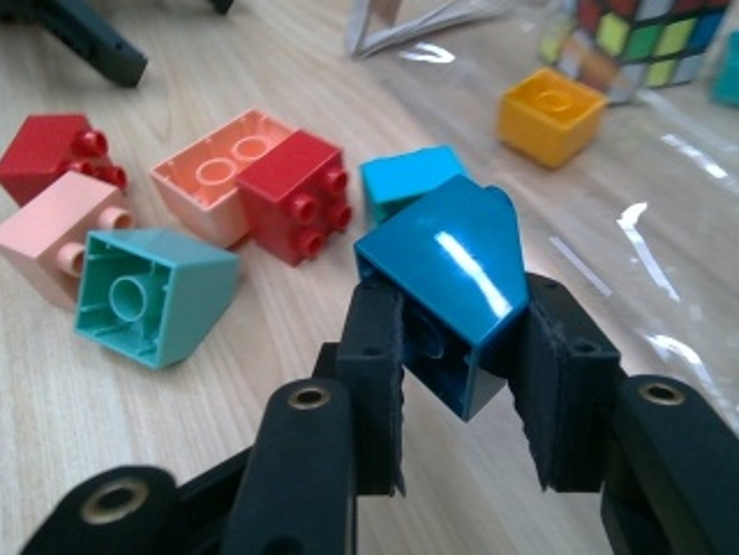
Compare the depth of the point at (15, 176) and the blue block @ (446, 278); which is closer to the camera?
[A] the point at (15, 176) [B] the blue block @ (446, 278)
B
Farther one, the point at (513, 463) or the point at (181, 153)?
[A] the point at (513, 463) [B] the point at (181, 153)
B
how far away is the point at (47, 107) from the camera in this shot
[A] 0.24 meters [B] 0.50 meters
A
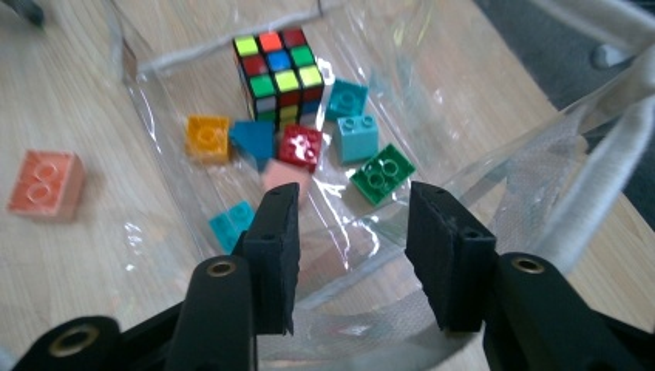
Compare the depth of the point at (405, 150) and the colour-tiled puzzle cube @ (280, 73); which is closer to the camera?
[A] the point at (405, 150) [B] the colour-tiled puzzle cube @ (280, 73)
B
Farther one, the point at (135, 101) or the point at (383, 28)?
[A] the point at (383, 28) [B] the point at (135, 101)
A
how far away is the green brick @ (382, 173) from the camera in this shot
[A] 0.13 meters [B] 0.27 meters
B
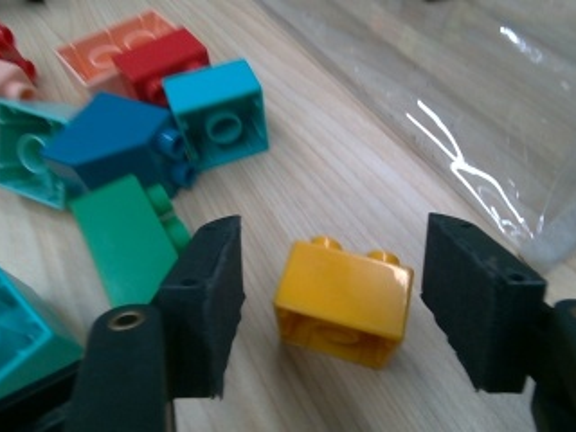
Compare the depth of the point at (186, 317) and the point at (494, 69); which is closer to the camera?
[A] the point at (494, 69) [B] the point at (186, 317)
B
Farther one, the small orange brick @ (344, 292) or the point at (560, 243)?
[A] the point at (560, 243) [B] the small orange brick @ (344, 292)
A
how far away is the point at (24, 81) from the camera in this shot
[A] 0.15 meters [B] 0.08 meters
A
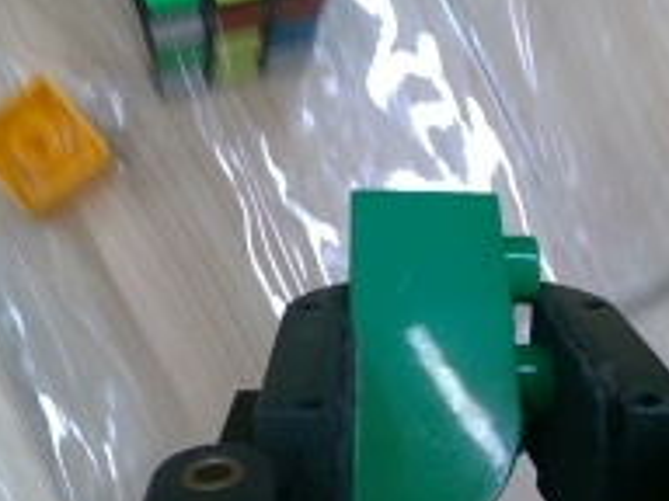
Farther one, the flat orange tile @ (36, 140) or the point at (426, 419)?
[A] the flat orange tile @ (36, 140) [B] the point at (426, 419)
A
how far away is the point at (64, 67) from the camera in this shot
[A] 0.48 meters [B] 0.86 meters [C] 0.27 meters
C
